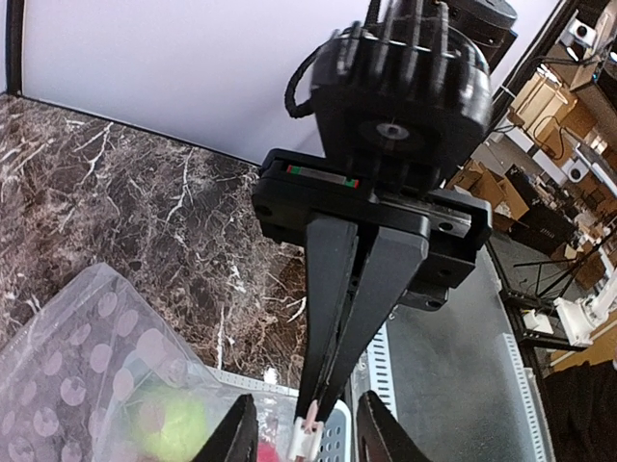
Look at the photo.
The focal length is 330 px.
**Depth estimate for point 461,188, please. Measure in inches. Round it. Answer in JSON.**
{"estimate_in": 123}

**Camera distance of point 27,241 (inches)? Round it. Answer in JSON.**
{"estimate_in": 13}

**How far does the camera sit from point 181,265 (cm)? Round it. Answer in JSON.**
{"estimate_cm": 41}

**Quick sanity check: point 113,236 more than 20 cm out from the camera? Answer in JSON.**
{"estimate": true}

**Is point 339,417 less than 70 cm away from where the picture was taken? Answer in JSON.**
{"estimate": true}

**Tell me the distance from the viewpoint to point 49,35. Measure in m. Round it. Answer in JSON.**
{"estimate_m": 0.46}

